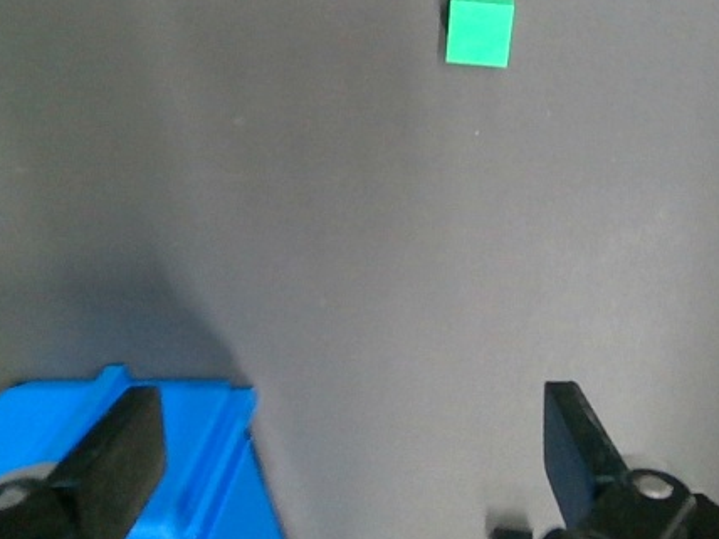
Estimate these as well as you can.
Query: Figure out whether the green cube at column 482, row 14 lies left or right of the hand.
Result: right
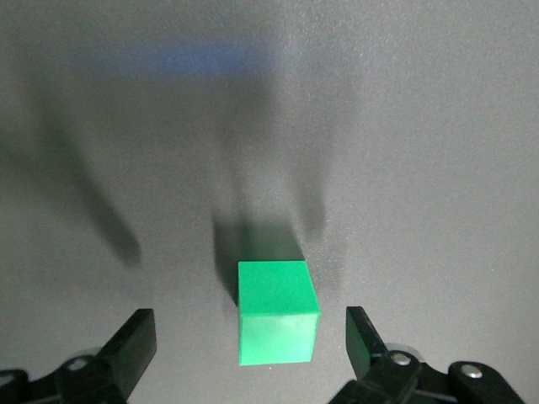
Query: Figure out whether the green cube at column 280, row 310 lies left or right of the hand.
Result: right
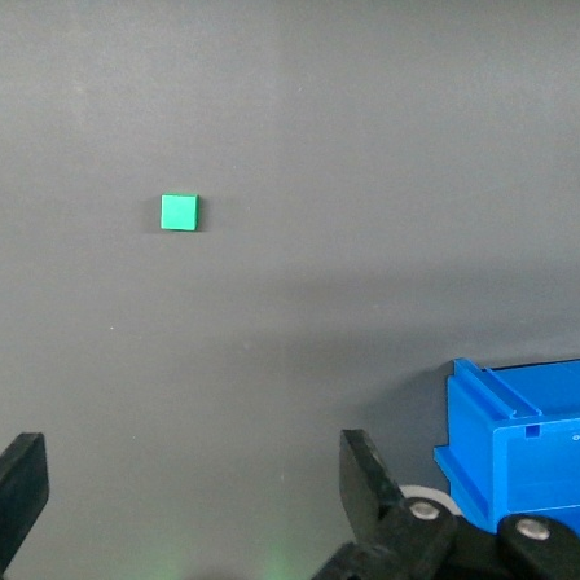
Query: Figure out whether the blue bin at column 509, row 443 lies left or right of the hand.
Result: right
